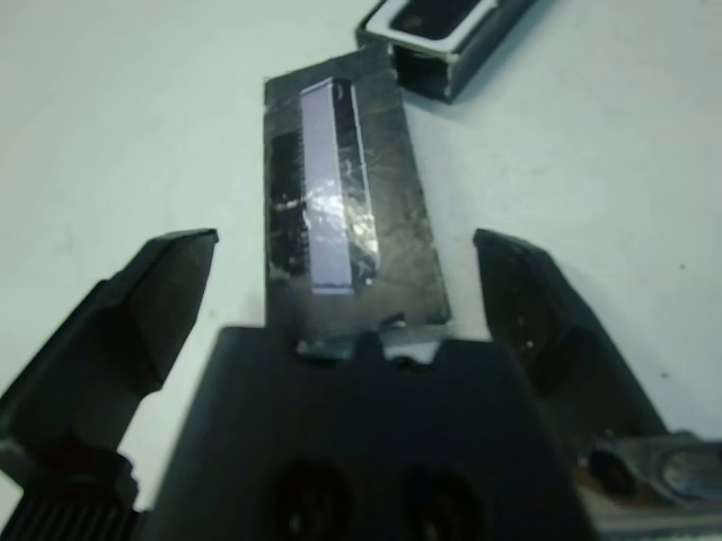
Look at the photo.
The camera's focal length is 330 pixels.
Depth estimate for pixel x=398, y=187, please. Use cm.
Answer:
About 11.1 cm
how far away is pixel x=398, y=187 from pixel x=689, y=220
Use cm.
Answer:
About 10.0 cm
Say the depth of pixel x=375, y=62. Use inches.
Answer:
About 5.3 in
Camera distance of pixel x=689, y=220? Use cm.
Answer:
About 11.0 cm
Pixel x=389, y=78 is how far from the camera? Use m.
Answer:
About 0.130 m
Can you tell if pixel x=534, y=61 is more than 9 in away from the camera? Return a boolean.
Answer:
False
